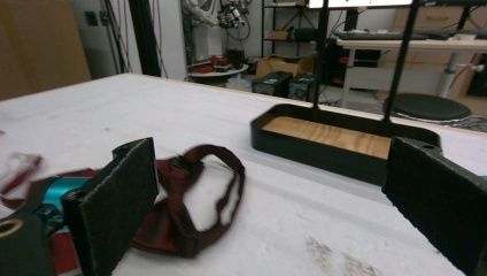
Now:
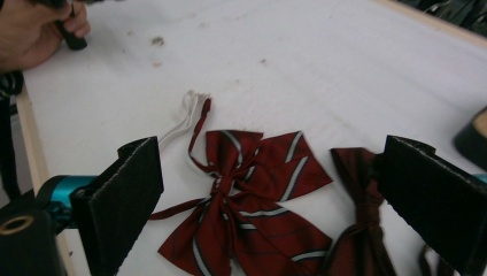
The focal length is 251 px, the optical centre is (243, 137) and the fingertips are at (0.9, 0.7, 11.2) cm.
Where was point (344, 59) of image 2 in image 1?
[176, 117]
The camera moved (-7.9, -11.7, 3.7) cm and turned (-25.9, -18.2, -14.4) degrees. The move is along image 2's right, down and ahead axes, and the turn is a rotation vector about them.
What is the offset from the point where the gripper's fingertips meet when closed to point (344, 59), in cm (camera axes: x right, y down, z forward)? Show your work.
Match in image 1: (176, 117)
Lens distortion: small
Without the rotation = (176, 117) rotated by (25.9, 18.2, 14.4) degrees = (278, -16)
Disparity in y = -16 - 59 = -75 px
Pixels from centre = -16 - 137 = -153 px
Depth = (focal length * move down - pixels from centre * move ahead) / disparity = (251 * (-11.7) - (-153) * 3.7) / (-75) = (-2936.7 - (-566.1)) / (-75) = -2370.6 / (-75) = 31.6 cm
Right of the camera = (x - centre x) * depth / focal length = (344 - 243) * 31.6 / 251 = 12.7 cm
Down from the camera = (y - centre y) * depth / focal length = (59 - 137) * 31.6 / 251 = -9.8 cm
From the fingertips = (right, down, depth) - fingertips = (12.7, -9.8, 31.6) - (0.9, 0.7, 11.2) = (11.8, -10.5, 20.4) cm
Between the fingers? no
